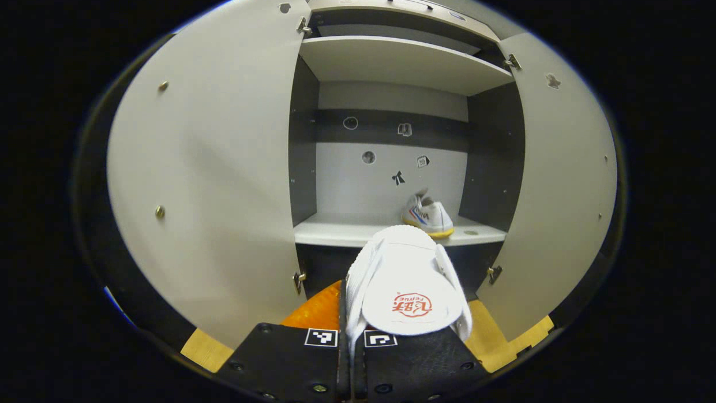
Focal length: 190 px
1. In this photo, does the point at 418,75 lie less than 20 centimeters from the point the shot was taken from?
No.
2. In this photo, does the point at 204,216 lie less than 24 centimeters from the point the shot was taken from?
Yes.
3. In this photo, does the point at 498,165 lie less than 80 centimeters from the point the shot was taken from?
Yes.
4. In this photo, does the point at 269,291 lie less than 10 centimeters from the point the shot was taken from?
No.
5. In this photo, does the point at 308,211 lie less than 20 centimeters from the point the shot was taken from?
No.
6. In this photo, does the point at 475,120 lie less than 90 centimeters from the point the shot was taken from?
Yes.
